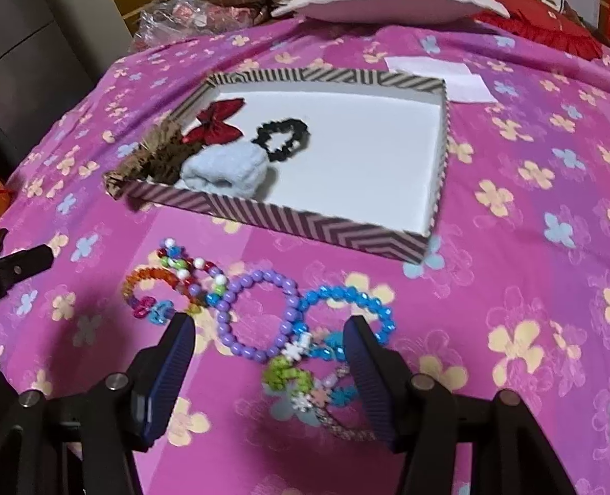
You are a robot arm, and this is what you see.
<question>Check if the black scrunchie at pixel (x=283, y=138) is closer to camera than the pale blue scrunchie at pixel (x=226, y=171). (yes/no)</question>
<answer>No</answer>
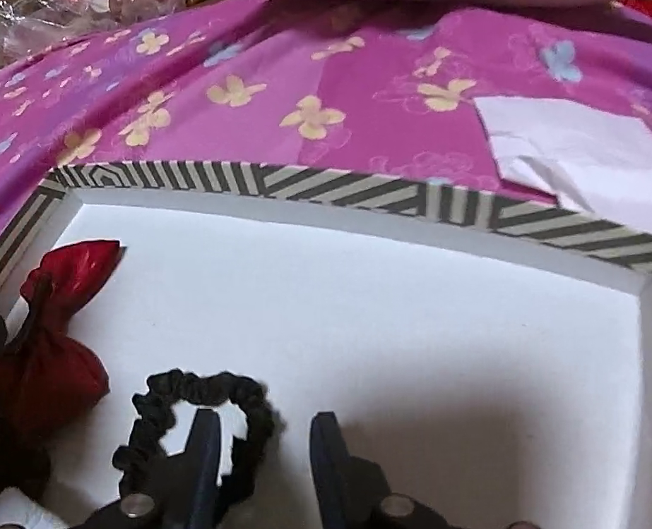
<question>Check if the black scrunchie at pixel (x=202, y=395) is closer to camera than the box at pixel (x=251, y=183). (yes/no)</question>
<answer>Yes</answer>
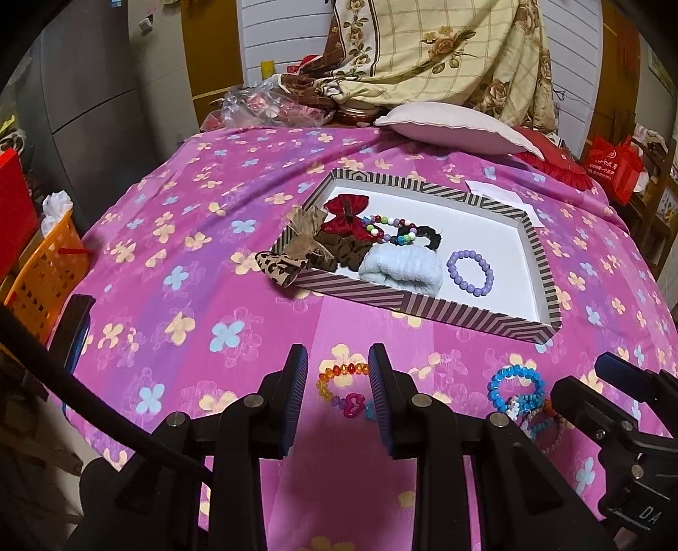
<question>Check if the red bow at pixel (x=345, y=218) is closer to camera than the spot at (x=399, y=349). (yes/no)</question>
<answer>No</answer>
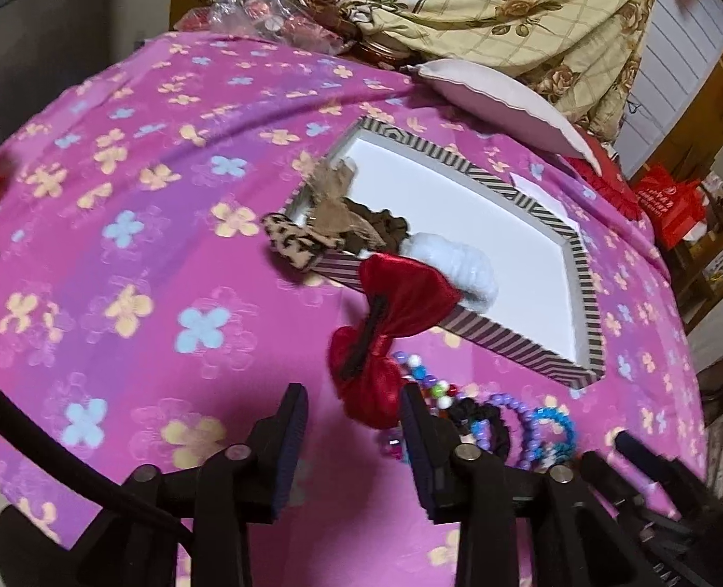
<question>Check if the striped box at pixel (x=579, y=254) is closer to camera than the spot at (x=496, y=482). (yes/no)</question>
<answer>No</answer>
